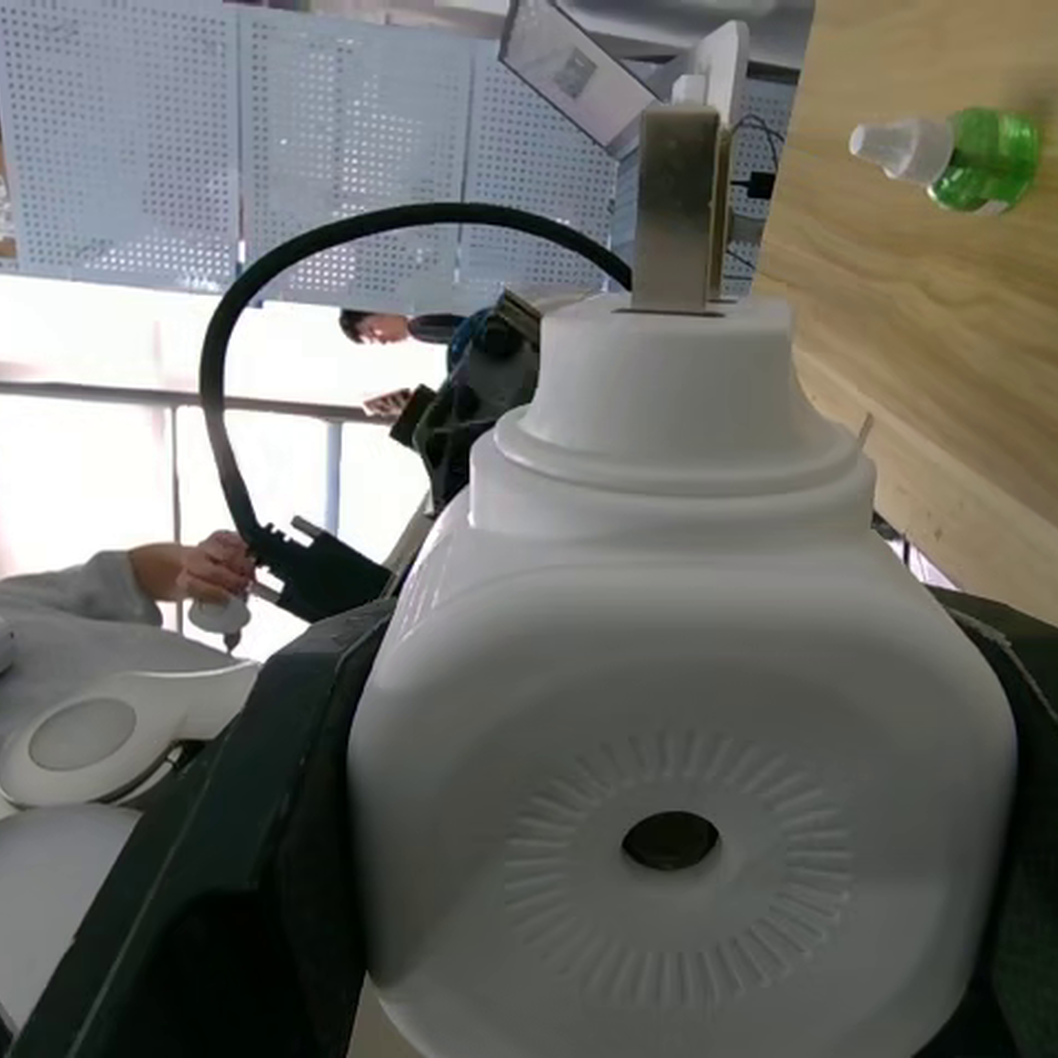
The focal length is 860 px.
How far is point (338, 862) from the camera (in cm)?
6.9
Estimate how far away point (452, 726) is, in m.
0.066
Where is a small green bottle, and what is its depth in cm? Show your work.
Pixel: (975, 159)
Edges: (873, 162), (1037, 162)
Size in pixels = 1037 - 873 = 164 px
Actual size: about 6.9 cm
Depth = focal length * actual size / size in pixels = 860 * 6.9 / 164 = 36.2 cm
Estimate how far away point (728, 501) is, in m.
0.070
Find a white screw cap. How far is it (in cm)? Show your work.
Pixel: (911, 148)
Edges: (854, 133), (950, 157)
Size in pixels = sqrt((950 - 854)^2 + (157 - 133)^2) = 99 px
Actual size: about 4.4 cm
Depth = focal length * actual size / size in pixels = 860 * 4.4 / 99 = 38.2 cm
